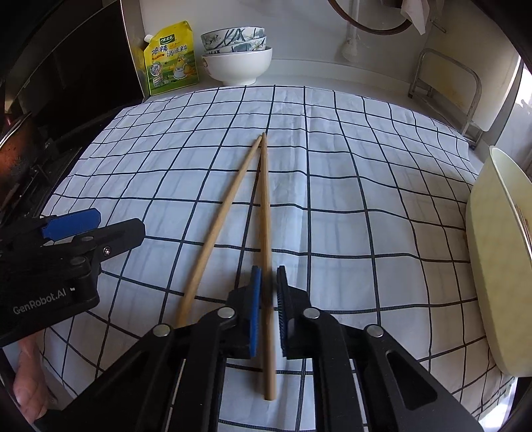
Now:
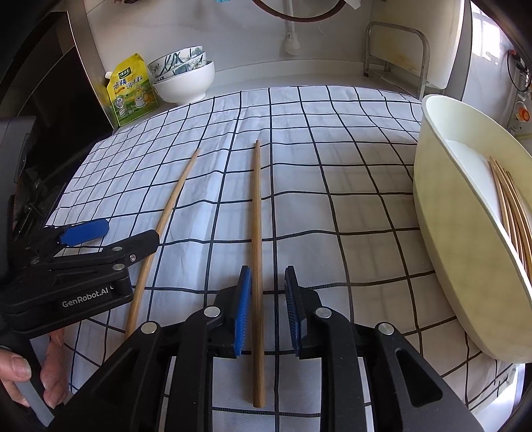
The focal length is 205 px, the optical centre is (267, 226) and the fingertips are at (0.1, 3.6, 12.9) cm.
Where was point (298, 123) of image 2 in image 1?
[368, 137]
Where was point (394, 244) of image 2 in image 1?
[447, 274]
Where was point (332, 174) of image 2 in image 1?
[409, 200]
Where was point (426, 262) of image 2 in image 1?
[470, 291]
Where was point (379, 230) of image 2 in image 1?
[432, 259]
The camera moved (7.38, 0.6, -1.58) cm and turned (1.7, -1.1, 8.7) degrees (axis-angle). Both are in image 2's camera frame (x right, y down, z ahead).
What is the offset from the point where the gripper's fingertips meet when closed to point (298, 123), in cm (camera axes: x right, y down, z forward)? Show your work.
In image 1: (368, 137)
Lens distortion: too large to triangulate
Depth by eye ~ 23.4 cm
Right of the camera ~ 3.9 cm
Down from the camera ~ -13.1 cm
Offset = (right, down, depth) - fingertips = (3.9, -13.1, 23.4) - (0.1, 3.6, 12.9) = (3.8, -16.7, 10.5) cm
Is that point where the fingertips would close? no
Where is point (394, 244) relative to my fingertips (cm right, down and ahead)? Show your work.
In image 1: (447, 274)
Lens distortion: too large to triangulate
Depth by eye ~ 12.8 cm
Right of the camera ~ 9.3 cm
Down from the camera ~ 1.3 cm
Offset = (right, down, depth) - fingertips = (9.3, 1.3, 12.8) - (0.1, 3.6, 12.9) = (9.2, -2.3, -0.1) cm
Is that point where the fingertips would close? no
